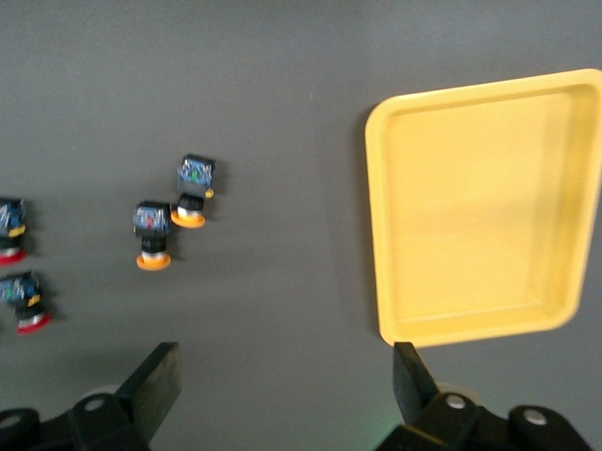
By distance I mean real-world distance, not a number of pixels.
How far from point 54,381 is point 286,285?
1.297 feet

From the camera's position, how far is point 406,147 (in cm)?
41.9

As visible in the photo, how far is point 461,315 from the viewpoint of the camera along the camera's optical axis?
0.51 meters

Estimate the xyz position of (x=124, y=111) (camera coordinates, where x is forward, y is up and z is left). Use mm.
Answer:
(402, 129, 199)

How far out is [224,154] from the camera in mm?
423

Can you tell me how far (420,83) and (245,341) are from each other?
40.9 cm

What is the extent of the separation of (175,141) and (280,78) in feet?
0.46

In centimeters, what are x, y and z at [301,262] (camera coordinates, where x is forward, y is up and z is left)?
(47.8, -4.7, 0.3)

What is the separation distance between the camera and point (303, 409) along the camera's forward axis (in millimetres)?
581

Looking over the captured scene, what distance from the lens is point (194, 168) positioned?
404 millimetres

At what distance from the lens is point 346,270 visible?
1.584 ft

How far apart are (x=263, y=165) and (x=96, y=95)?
19.7cm

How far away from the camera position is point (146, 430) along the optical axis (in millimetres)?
122

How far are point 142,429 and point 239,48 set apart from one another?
1.195 feet

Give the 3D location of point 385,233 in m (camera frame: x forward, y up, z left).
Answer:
(0.436, -0.008, -0.098)

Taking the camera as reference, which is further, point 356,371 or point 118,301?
point 356,371

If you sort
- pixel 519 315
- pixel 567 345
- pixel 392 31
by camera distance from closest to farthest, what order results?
pixel 392 31, pixel 519 315, pixel 567 345

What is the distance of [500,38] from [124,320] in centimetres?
58.1

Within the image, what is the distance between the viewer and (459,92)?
1.218ft

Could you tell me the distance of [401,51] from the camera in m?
0.38

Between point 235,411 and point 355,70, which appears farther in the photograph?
point 235,411

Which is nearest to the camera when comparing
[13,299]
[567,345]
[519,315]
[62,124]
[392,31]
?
[392,31]

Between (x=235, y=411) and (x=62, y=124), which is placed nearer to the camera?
(x=62, y=124)
